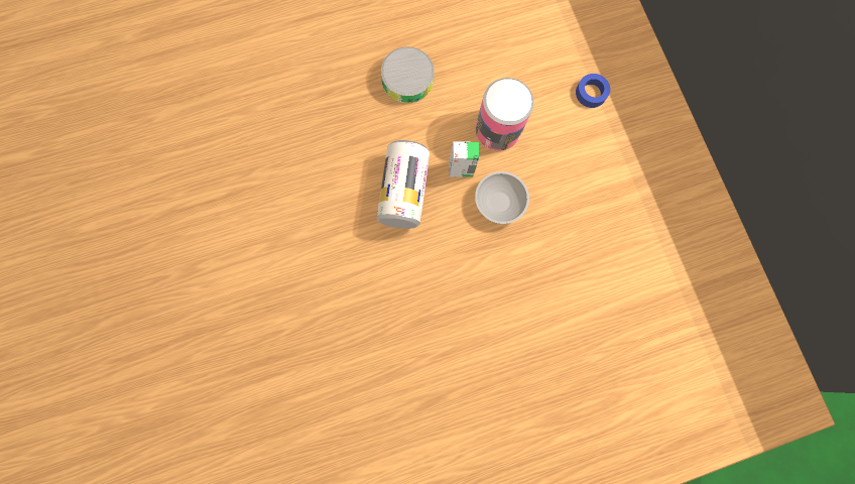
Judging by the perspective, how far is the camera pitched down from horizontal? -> roughly 78°
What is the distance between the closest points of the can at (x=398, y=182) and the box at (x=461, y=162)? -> roughly 1.3 inches
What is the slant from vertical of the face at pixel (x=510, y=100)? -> roughly 90°
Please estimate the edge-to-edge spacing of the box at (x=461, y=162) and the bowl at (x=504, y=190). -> roughly 0.7 inches
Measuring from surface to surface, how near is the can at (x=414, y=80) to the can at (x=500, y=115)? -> roughly 3.6 inches
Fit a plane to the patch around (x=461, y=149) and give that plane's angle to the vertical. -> roughly 90°
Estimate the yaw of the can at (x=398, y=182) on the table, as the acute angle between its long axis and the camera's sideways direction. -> roughly 83°
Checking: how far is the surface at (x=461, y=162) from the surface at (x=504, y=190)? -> roughly 3.9 inches
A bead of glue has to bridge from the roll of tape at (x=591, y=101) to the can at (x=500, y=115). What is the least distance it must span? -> roughly 4.2 inches
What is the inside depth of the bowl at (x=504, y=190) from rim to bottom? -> roughly 1.0 inches
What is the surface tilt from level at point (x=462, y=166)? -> roughly 90°
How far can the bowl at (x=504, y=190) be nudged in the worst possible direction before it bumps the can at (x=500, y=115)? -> roughly 1.7 inches
